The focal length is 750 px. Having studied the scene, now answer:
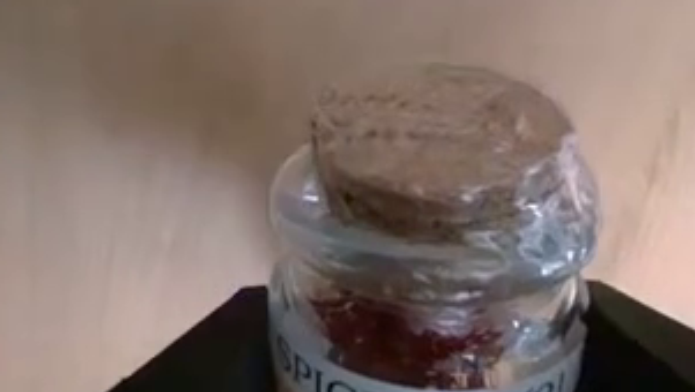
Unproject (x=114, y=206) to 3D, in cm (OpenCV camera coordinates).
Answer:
(-4.0, 0.2, 12.9)

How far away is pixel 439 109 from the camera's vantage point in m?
0.089

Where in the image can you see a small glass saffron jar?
[428,328]

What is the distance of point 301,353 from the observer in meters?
0.089

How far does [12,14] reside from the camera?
0.113m

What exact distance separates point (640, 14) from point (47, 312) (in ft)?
0.387

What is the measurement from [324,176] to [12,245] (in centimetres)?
7.2

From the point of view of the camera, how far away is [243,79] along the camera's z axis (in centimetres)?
12.4

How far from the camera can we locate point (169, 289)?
138 millimetres

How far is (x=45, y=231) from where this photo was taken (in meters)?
0.129

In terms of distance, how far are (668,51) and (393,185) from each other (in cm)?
8.0

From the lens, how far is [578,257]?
8.8 centimetres

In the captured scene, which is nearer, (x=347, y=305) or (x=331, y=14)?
(x=347, y=305)

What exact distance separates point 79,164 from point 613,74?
94mm

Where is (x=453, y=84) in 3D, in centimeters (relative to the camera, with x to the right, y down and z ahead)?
(1.3, -1.4, 9.4)

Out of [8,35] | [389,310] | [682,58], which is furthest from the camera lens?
[682,58]

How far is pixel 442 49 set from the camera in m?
0.128

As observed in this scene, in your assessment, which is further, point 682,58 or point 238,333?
point 682,58
